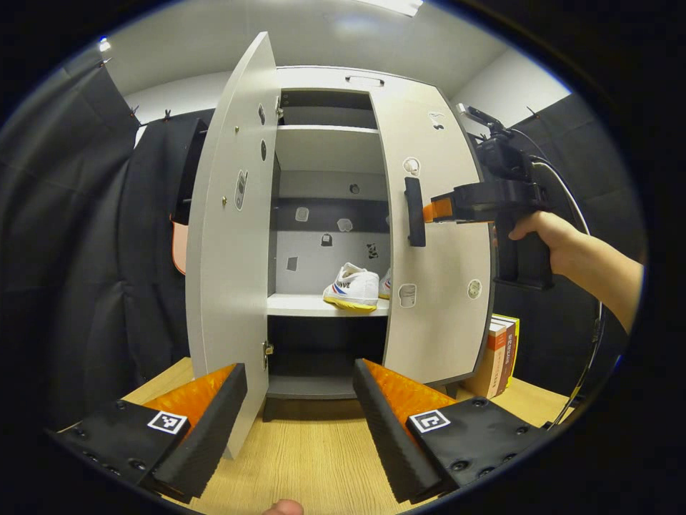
<question>Report the depth value at the white shoe at pixel (x=354, y=287). I need it in mm.</question>
<answer>Roughly 385 millimetres.</answer>
<question>Which is nearer to us in this shot, the black handle at pixel (x=412, y=211) or pixel (x=333, y=278)?</question>
<answer>The black handle at pixel (x=412, y=211).</answer>
<question>how far the black handle at pixel (x=412, y=211) from pixel (x=301, y=345)
I need it in mm.</question>
<answer>Roughly 530 millimetres.</answer>
<question>Where along the depth axis is pixel (x=171, y=405), counting from the camera (mm)?</question>
<answer>Roughly 61 millimetres.</answer>
<question>Pixel (x=231, y=290) and pixel (x=302, y=156): which is further from the camera?</question>
<answer>Pixel (x=302, y=156).</answer>
<question>Pixel (x=193, y=353) or pixel (x=301, y=345), which one's closer?</question>
<answer>Pixel (x=193, y=353).</answer>
<question>Estimate depth: pixel (x=369, y=332). I need it in mm.</question>
<answer>Roughly 669 millimetres.</answer>
